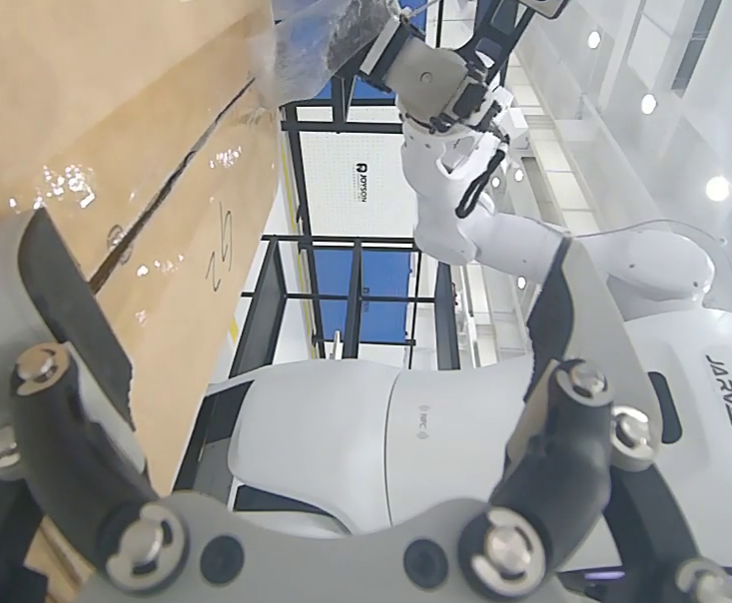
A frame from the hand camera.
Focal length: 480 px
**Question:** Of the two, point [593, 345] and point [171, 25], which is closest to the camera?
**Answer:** point [593, 345]

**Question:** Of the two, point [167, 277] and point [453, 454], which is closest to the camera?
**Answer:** point [167, 277]

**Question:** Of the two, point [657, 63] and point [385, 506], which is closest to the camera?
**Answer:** point [385, 506]

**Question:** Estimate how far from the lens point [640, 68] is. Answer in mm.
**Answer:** approximately 4737 mm

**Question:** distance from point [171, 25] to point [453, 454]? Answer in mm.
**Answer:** approximately 478 mm

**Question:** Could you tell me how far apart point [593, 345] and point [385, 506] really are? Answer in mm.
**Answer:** approximately 476 mm

